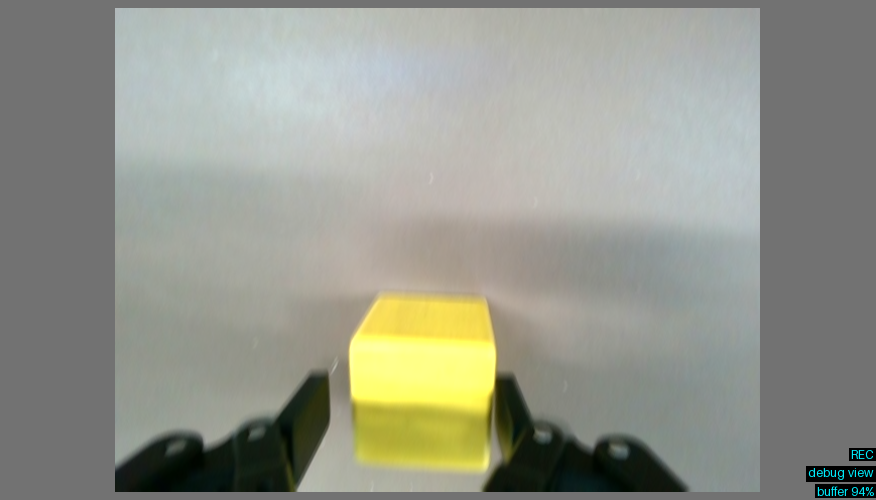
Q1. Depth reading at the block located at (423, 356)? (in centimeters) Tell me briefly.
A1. Approximately 12.8 cm.

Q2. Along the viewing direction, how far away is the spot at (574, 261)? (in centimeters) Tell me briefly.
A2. 17.1 cm.

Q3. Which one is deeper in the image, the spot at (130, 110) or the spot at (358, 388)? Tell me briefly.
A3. The spot at (130, 110).

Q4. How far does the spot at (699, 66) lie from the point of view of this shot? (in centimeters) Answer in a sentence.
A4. It's roughly 15.2 cm from the lens.

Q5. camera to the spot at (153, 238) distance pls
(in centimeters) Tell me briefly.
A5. About 17.7 cm from the camera.

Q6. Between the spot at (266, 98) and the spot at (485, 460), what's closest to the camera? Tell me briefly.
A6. Should be the spot at (485, 460).

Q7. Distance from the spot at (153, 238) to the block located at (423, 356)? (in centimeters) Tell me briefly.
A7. About 14.1 cm, straight-line.

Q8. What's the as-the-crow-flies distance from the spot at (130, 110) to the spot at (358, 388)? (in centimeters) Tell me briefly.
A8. approx 15.3 cm

